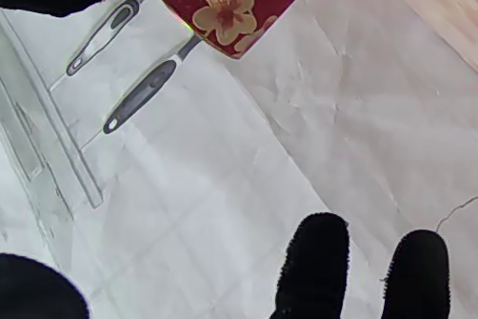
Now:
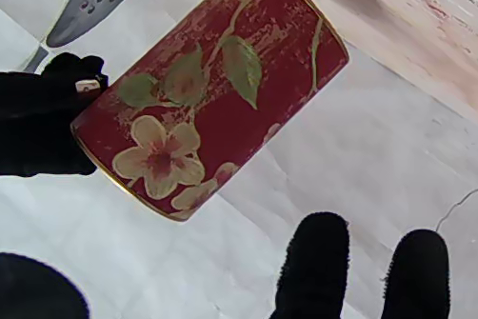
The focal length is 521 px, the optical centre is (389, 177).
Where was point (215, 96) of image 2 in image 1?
moved
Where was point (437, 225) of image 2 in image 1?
out of view
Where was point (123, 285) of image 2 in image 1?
[223, 273]
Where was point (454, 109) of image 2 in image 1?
out of view
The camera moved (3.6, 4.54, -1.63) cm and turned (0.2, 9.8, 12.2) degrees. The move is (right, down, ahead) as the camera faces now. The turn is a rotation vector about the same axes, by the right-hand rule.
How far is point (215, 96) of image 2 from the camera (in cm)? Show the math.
Match in image 1: it moved, so can't triangulate
Depth: about 33.3 cm
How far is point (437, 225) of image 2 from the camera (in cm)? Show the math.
Match in image 1: out of view, so can't triangulate
Depth: about 59.1 cm
